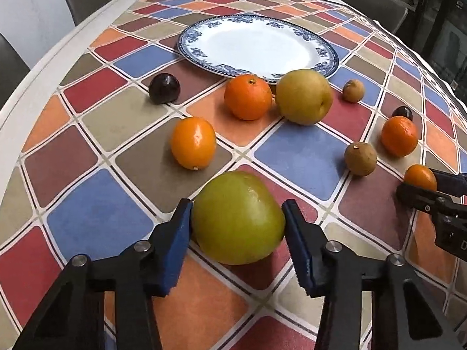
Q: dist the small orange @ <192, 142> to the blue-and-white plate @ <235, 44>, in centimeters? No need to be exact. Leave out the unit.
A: 20
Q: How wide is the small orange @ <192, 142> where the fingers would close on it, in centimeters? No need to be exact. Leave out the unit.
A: 3
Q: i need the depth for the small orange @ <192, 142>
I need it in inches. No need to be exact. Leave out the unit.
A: 6
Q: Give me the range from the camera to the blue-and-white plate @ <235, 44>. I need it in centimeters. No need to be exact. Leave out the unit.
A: 28
